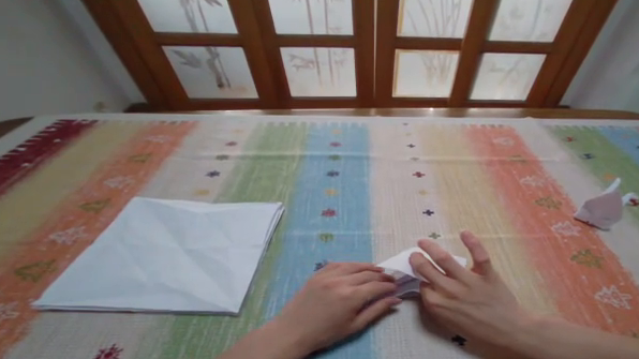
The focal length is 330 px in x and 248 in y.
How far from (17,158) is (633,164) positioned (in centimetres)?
111.0

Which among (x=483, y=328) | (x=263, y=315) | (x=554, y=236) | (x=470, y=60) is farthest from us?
(x=470, y=60)

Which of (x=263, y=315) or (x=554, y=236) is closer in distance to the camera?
(x=263, y=315)

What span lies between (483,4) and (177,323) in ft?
7.181

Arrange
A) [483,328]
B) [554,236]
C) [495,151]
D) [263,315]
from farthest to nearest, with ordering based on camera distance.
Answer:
1. [495,151]
2. [554,236]
3. [263,315]
4. [483,328]

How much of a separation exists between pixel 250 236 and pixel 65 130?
1.860 feet

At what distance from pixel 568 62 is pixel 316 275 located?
2436 mm

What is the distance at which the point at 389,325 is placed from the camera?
31.8cm

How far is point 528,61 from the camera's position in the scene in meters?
2.000

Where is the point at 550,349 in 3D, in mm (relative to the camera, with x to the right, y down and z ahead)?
(186, 184, 215)

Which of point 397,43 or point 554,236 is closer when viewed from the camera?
point 554,236

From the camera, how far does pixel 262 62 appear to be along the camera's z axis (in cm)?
217.6

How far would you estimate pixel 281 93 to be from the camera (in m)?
2.312

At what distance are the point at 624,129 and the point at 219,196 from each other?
0.869m

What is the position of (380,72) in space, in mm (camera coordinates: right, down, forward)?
(385, -833, 2141)

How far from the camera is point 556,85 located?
2.068 meters

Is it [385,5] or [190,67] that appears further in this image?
[190,67]

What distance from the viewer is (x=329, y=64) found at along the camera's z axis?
211.7 cm

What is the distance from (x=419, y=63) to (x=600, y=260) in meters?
1.972

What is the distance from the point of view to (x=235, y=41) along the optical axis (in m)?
2.080

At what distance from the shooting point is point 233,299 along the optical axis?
1.179 feet

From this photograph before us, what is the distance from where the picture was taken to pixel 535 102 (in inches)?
85.86

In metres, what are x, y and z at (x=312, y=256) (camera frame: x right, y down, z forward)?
(-0.009, 0.131, 0.419)
